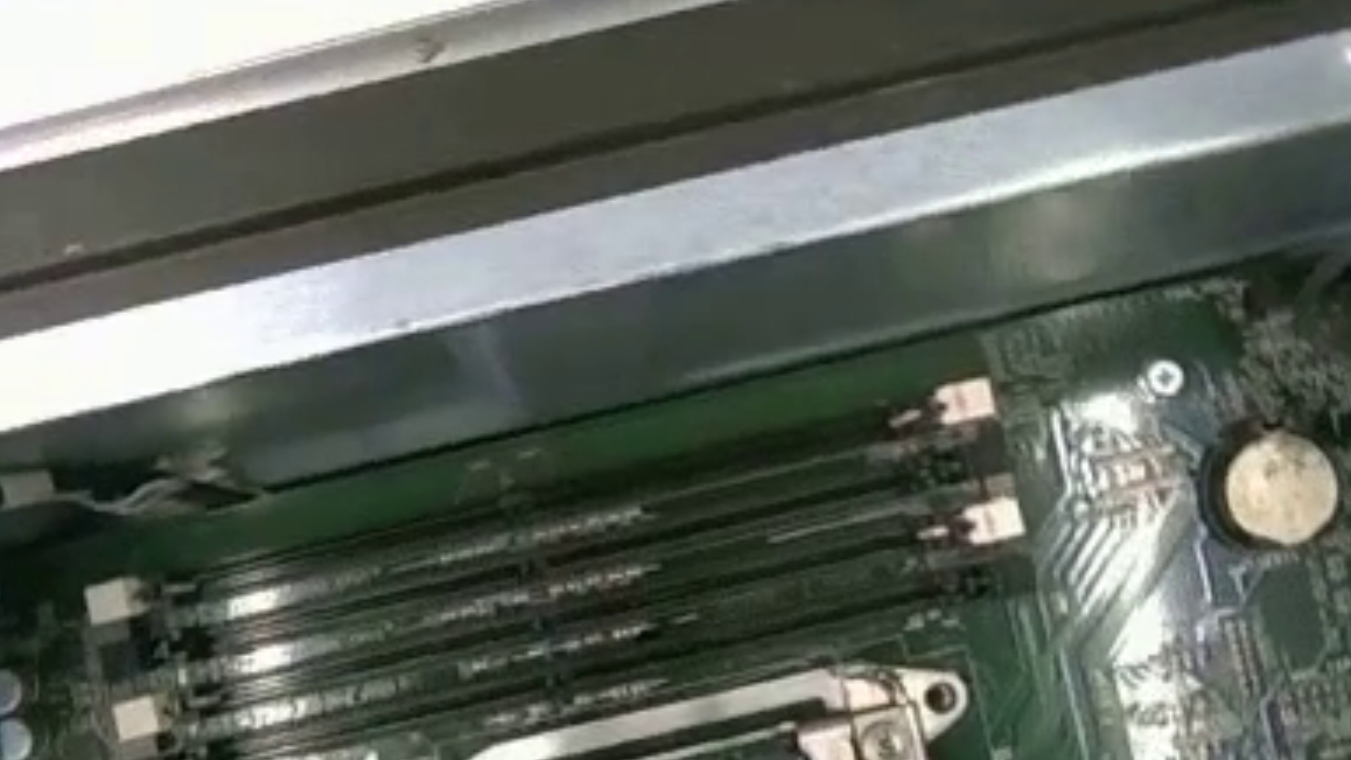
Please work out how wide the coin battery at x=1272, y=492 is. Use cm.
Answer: 2.3 cm
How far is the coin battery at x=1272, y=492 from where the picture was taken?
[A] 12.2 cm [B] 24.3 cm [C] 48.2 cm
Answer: [B]
